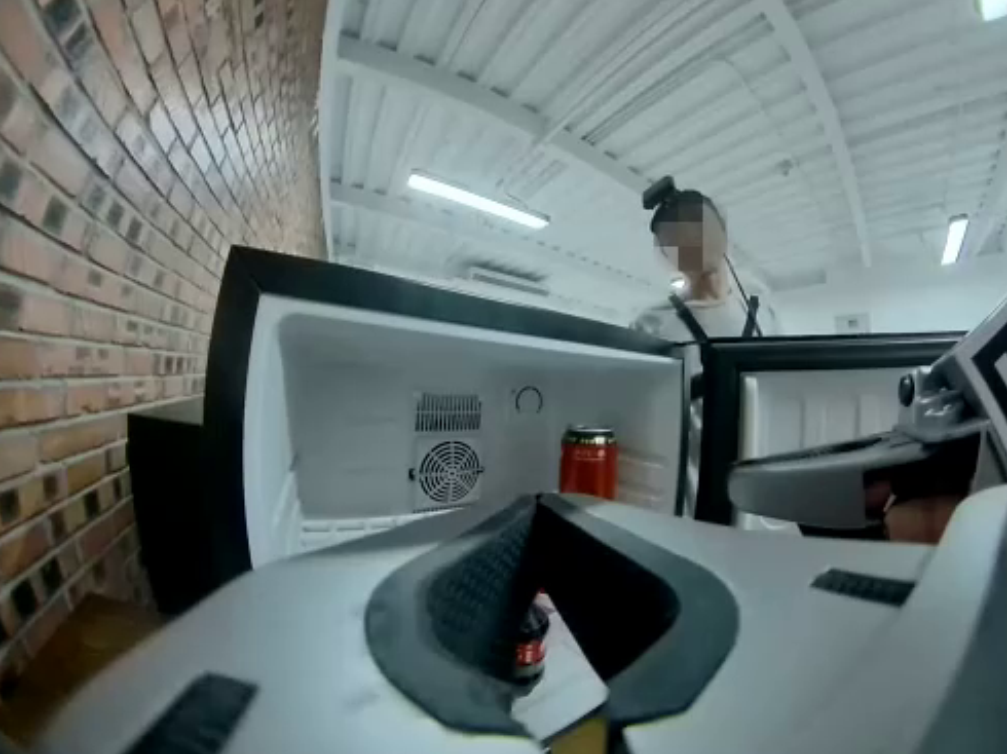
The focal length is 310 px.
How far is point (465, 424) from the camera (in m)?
0.39
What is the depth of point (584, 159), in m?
1.86
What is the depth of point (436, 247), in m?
3.33
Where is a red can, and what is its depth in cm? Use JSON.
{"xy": [590, 457], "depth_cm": 31.5}
